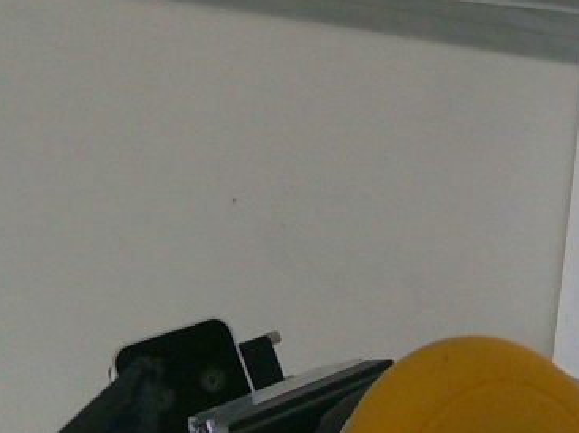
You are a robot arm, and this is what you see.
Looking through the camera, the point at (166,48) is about 0.843 m away.
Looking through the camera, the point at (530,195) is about 0.785 m away.
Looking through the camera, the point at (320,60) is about 0.823 m away.
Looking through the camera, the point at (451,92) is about 0.803 m away.
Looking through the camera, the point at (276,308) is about 0.817 m away.
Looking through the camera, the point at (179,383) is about 0.217 m away.
